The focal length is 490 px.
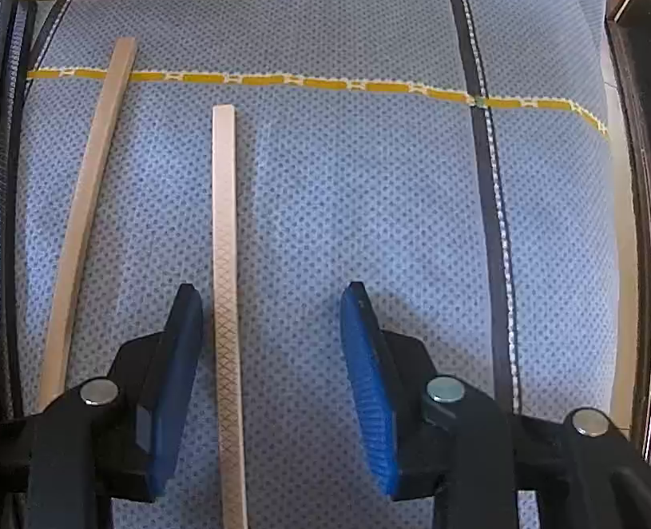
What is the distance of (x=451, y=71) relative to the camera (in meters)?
0.157

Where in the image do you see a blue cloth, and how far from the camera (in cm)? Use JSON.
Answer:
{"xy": [363, 169], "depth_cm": 14.2}

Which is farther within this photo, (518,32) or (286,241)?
(518,32)

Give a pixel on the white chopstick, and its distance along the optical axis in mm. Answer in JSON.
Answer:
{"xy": [224, 216], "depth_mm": 132}

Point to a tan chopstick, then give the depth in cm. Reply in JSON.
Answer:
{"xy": [95, 169], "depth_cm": 13.2}

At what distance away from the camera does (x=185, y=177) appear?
5.41 inches

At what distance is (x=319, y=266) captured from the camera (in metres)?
0.133

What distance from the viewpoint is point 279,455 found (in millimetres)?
117

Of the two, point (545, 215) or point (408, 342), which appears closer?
point (408, 342)

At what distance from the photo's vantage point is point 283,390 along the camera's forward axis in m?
0.122

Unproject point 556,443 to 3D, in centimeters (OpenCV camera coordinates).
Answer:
(4.1, 3.3, 7.6)

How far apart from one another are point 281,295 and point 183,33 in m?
0.101

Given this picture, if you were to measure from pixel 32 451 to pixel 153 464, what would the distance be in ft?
0.064

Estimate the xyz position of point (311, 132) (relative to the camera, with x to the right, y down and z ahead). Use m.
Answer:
(-0.004, -0.040, 0.145)

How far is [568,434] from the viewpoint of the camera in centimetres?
7.4

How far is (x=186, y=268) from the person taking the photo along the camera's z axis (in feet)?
0.423

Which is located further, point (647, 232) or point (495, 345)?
point (647, 232)

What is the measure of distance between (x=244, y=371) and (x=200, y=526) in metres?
0.043

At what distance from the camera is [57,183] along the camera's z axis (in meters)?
0.132

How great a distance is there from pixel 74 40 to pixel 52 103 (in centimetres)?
3.0
